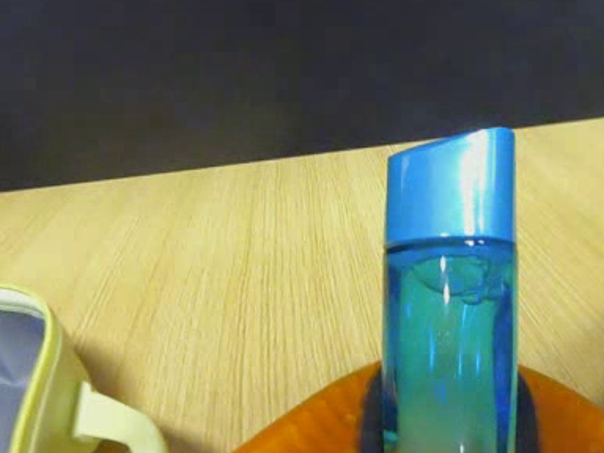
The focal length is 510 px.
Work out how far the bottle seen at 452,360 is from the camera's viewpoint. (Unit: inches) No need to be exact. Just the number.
5

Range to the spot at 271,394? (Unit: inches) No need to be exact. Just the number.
11

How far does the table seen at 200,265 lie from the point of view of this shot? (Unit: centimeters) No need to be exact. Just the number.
41

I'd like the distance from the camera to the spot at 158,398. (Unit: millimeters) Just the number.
284

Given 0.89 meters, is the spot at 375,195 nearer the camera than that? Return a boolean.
true

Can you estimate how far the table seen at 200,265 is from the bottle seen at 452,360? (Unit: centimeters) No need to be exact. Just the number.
32

